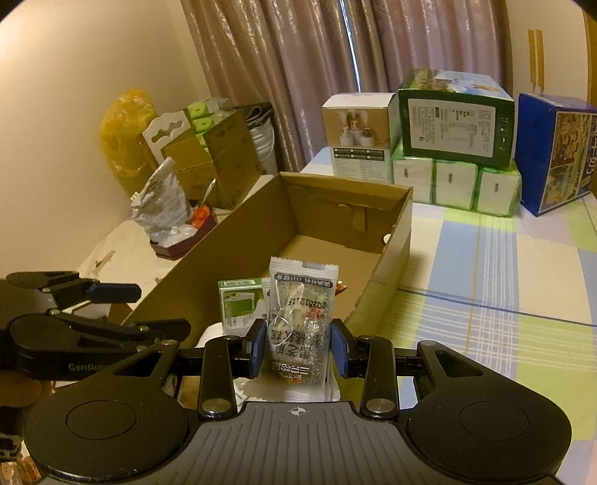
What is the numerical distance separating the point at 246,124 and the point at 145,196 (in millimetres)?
663

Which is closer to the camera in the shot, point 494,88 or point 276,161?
point 494,88

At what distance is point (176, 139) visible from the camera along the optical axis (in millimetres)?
1201

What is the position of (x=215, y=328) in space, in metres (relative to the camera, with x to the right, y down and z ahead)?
(-0.104, 0.090, 0.339)

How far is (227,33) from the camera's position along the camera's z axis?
1312mm

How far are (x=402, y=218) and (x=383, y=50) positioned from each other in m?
1.318

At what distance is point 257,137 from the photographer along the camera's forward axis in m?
1.455

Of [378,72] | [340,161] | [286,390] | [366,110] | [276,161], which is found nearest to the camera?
[286,390]

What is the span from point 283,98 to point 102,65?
3.744 feet

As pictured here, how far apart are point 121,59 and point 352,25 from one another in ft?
4.350

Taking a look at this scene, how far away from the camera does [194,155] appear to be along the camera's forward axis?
1101mm

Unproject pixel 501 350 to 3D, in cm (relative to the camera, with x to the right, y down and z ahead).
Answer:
(25.8, 11.7, 27.1)

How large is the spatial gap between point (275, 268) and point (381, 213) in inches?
10.54

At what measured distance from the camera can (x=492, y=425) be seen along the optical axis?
1.65 inches

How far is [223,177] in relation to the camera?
1191mm

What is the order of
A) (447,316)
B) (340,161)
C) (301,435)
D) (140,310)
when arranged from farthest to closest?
(340,161) > (447,316) > (140,310) > (301,435)

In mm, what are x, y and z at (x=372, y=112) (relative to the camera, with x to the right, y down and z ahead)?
(141, -271, 459)

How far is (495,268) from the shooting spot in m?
0.358

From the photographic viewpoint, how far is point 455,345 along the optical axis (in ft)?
0.978

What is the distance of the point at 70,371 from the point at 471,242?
52.1 cm

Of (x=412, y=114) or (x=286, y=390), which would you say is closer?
(x=286, y=390)

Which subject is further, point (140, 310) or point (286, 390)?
point (140, 310)

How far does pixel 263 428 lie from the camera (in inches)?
1.99
